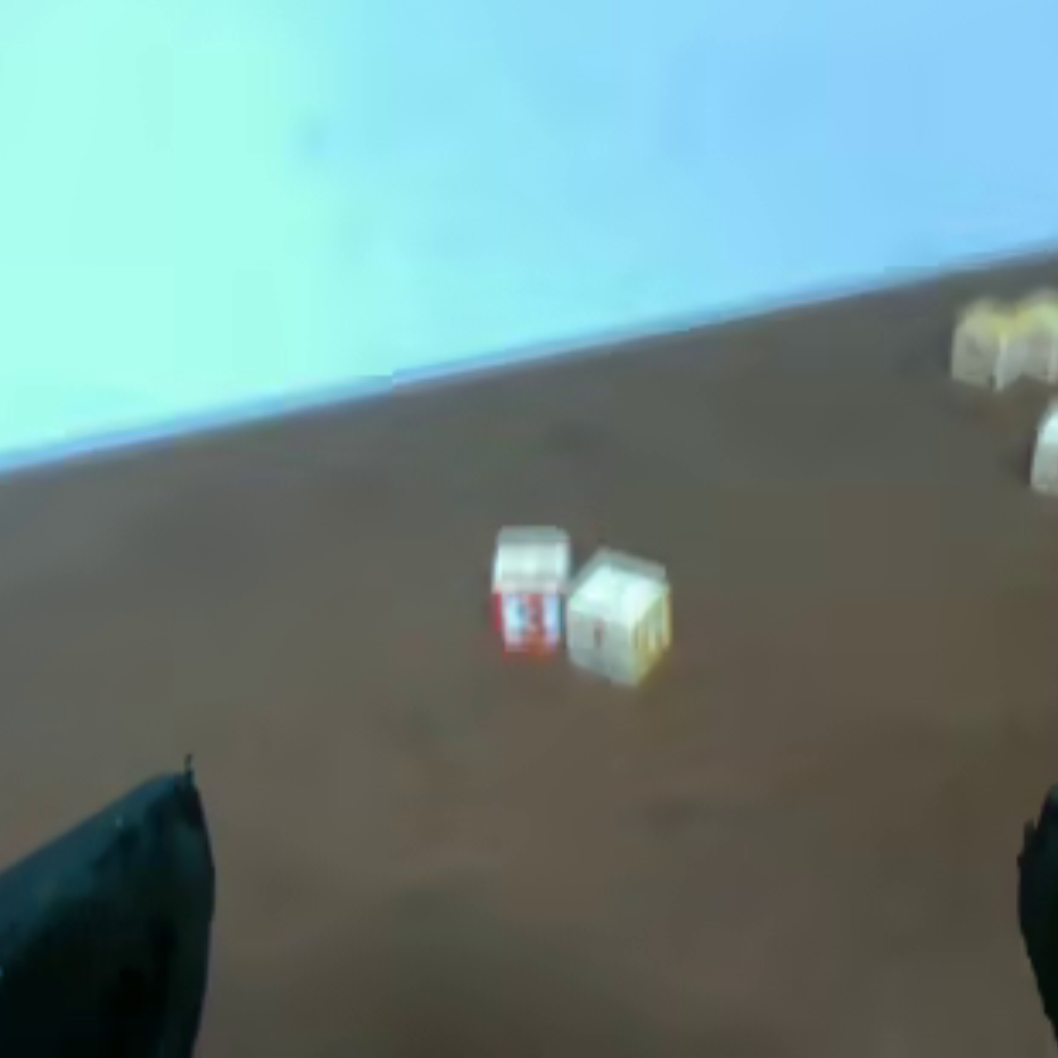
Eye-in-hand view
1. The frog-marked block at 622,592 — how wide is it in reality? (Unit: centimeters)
4.1
